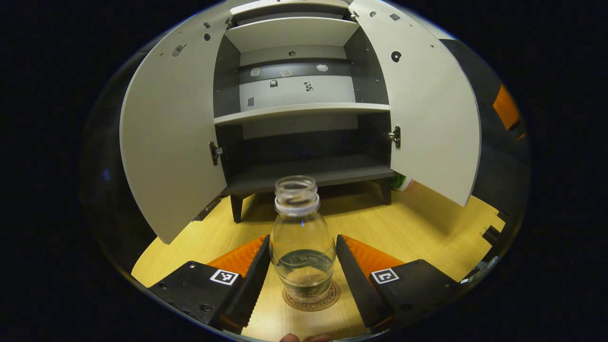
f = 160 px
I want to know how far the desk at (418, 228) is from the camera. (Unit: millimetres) 298 mm
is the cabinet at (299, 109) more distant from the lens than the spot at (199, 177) yes
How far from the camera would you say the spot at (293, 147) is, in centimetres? 59.0 cm
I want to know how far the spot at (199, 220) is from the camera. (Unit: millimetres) 419 mm
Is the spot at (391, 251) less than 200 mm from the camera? no
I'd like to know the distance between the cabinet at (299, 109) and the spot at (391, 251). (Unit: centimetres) 41.9 cm
